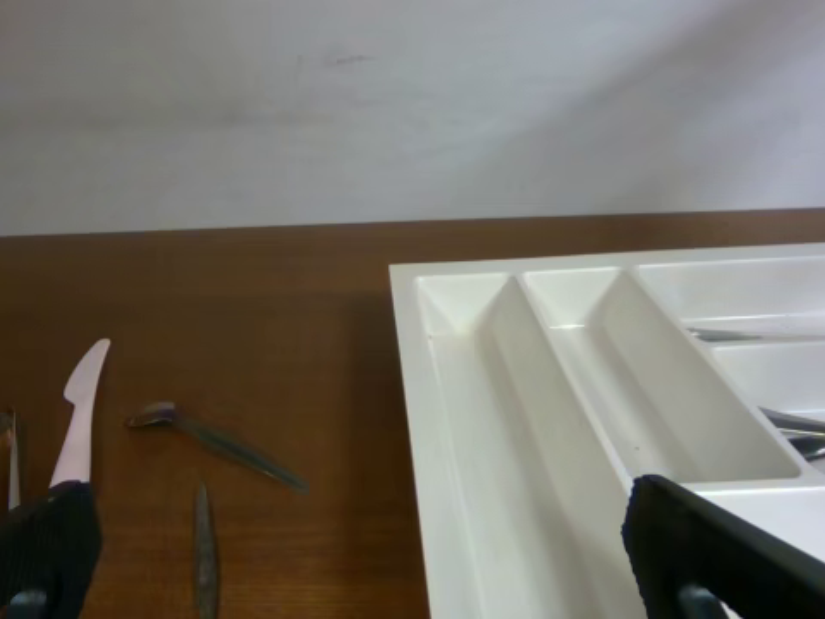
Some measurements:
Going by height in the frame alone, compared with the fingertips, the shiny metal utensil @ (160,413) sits higher.
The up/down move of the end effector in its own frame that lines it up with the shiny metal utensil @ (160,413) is 147 mm down.
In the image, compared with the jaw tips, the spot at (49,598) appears lower.
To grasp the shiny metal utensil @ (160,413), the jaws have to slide left.
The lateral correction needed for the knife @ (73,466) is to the left.
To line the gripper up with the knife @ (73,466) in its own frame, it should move 173 mm left and 154 mm down.
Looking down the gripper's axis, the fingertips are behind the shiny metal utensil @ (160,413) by 225 mm.
